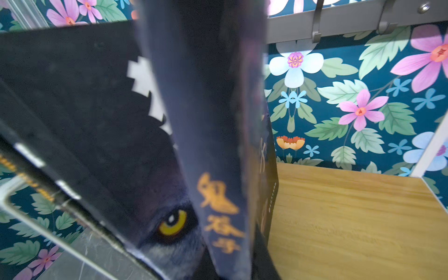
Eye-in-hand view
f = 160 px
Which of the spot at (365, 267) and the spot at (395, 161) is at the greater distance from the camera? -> The spot at (395, 161).
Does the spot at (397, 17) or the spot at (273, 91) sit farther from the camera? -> The spot at (273, 91).
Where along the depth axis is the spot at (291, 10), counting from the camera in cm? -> 24.0 centimetres.
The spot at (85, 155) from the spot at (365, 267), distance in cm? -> 23.4 centimetres.
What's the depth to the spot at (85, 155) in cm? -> 7.2 centimetres.
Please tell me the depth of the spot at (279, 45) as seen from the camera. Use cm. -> 27.3 centimetres.
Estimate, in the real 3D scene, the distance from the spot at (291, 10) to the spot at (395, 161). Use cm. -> 33.6 centimetres.
